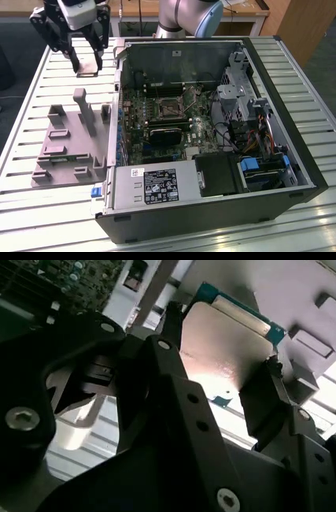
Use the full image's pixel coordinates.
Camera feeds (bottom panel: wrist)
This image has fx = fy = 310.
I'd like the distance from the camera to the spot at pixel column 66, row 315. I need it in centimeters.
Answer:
36.9 centimeters
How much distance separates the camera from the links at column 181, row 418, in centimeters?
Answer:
7.8 centimeters
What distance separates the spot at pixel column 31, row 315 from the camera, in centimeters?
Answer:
37.7 centimeters
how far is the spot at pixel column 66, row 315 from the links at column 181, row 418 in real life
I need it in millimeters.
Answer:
328 millimeters
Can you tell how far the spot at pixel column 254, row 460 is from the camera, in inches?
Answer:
3.3 inches
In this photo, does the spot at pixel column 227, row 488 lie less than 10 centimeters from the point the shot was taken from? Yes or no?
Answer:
yes
